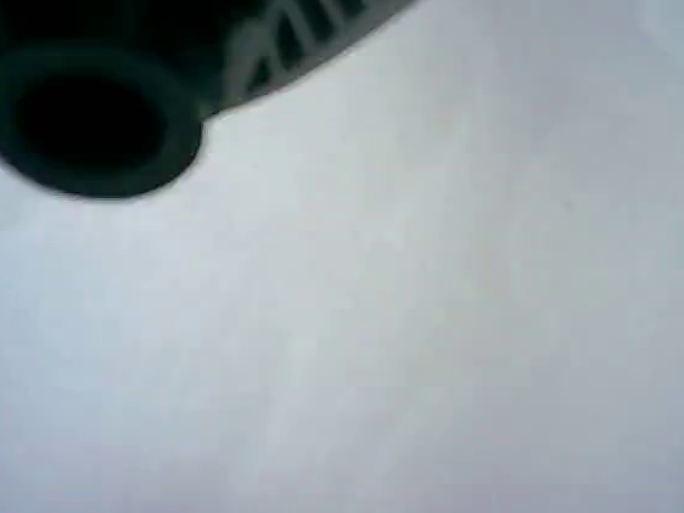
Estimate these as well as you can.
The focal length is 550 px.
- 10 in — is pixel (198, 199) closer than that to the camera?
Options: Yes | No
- Yes
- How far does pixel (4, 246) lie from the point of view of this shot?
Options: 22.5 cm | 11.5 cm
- 22.5 cm
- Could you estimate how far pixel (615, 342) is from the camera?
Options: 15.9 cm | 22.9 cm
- 22.9 cm
